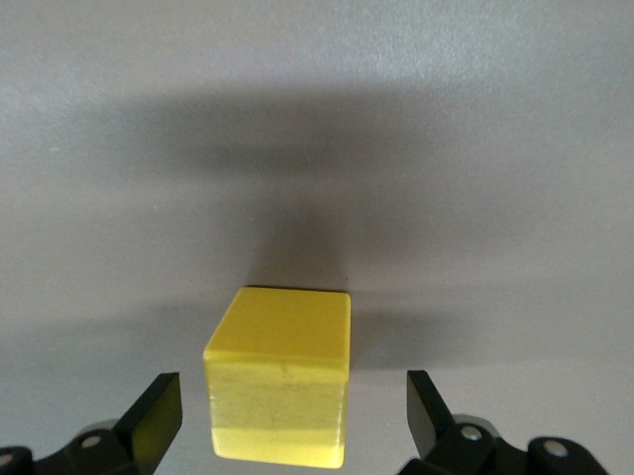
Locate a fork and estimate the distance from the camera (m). Not visible
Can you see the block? Yes
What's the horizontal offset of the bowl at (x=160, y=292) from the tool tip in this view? Can't see any bowl
